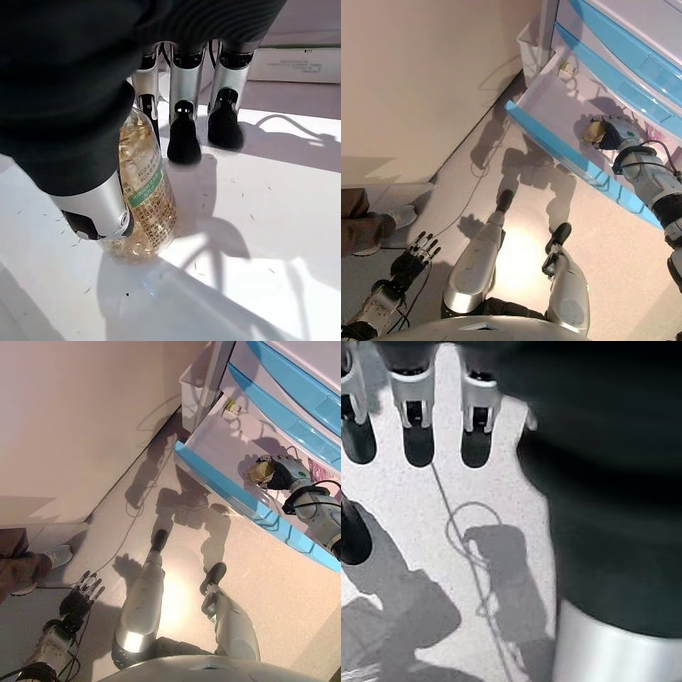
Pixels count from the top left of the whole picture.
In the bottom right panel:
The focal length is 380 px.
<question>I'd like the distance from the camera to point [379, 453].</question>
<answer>0.627 m</answer>
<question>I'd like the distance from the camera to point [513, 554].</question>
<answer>0.731 m</answer>
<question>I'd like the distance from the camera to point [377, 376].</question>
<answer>0.612 m</answer>
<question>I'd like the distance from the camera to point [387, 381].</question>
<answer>0.618 m</answer>
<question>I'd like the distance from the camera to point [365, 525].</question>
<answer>0.628 m</answer>
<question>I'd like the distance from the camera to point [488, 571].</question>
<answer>0.719 m</answer>
